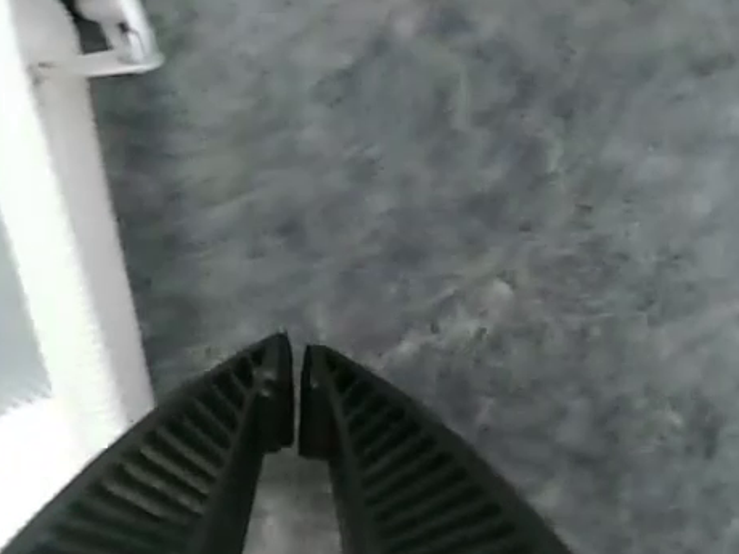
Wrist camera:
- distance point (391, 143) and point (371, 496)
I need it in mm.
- 69 mm
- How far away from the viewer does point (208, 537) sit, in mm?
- 86 mm
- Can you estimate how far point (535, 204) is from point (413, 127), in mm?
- 27 mm
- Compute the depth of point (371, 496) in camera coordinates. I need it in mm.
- 94 mm
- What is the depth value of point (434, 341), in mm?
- 135 mm
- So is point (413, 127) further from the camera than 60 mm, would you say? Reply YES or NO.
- YES
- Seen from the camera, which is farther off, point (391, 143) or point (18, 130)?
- point (391, 143)
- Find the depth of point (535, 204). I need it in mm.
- 135 mm
